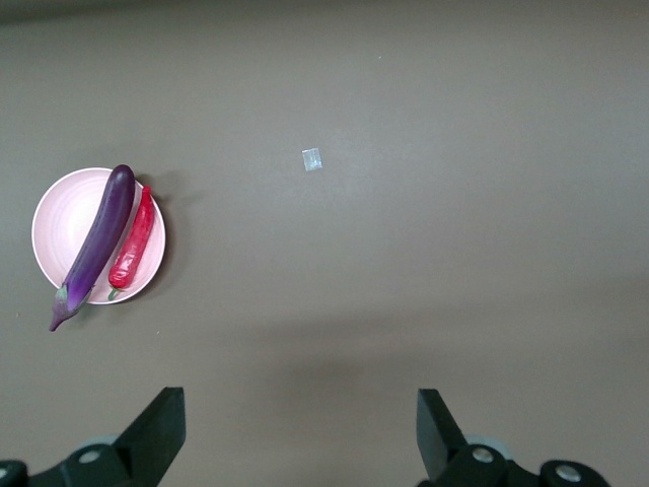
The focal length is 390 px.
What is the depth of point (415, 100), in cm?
56.0
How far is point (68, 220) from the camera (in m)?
0.583
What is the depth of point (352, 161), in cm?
56.8
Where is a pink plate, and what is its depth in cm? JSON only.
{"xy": [66, 210], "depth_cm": 58.1}
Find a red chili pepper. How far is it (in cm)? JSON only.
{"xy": [125, 268], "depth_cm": 55.4}
